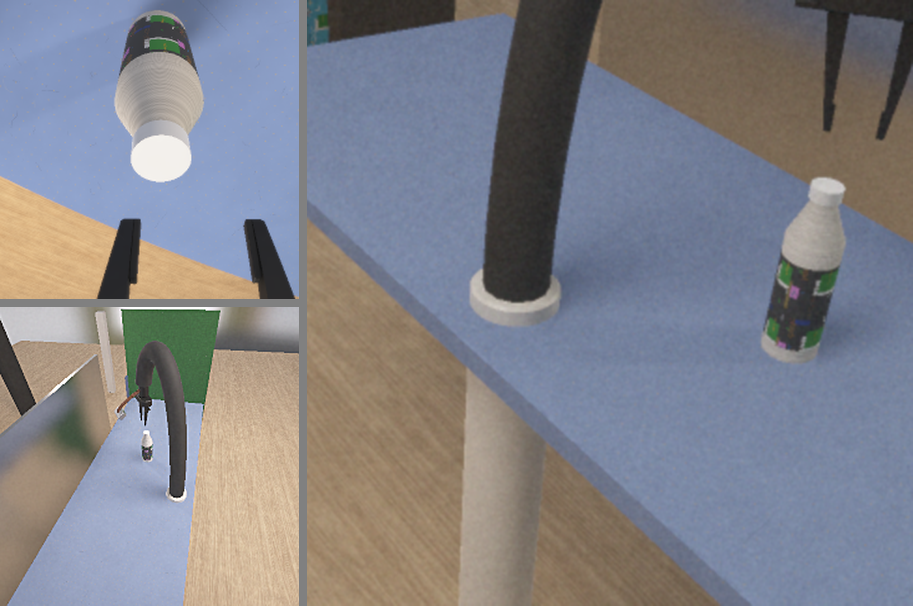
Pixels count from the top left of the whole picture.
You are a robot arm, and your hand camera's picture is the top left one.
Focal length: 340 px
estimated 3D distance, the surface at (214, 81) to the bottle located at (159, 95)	17.2 cm
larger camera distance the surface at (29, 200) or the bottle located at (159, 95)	The surface at (29, 200)
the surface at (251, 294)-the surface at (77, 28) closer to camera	The surface at (77, 28)
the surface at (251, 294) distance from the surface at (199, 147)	224.6 cm
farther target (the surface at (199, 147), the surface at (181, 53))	The surface at (199, 147)
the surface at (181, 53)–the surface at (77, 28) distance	13.5 cm
